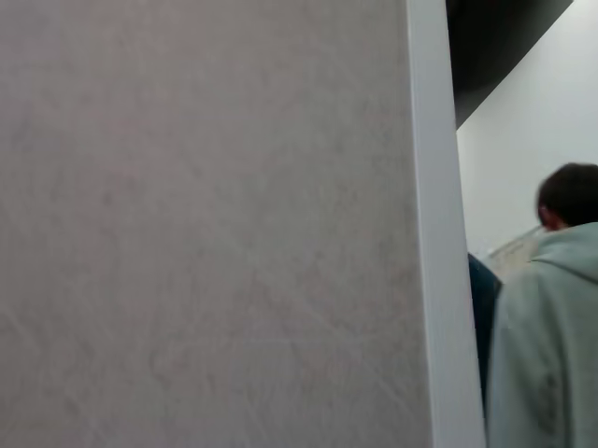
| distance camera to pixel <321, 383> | 24.9 in |
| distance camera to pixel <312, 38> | 31.5 in |
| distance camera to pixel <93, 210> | 25.6 in |
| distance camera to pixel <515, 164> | 167.5 in |
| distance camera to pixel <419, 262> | 27.9 in |
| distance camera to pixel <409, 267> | 27.8 in |
